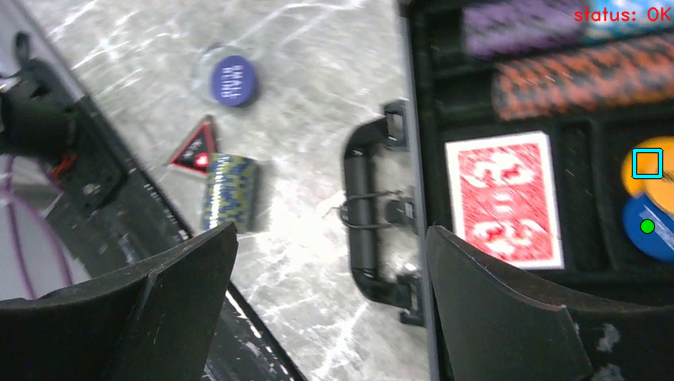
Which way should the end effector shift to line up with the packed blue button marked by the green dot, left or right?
Hmm, right.
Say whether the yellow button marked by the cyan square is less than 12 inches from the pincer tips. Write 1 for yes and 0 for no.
1
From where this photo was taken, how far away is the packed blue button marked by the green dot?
The camera is 8.7 inches from the packed blue button marked by the green dot.
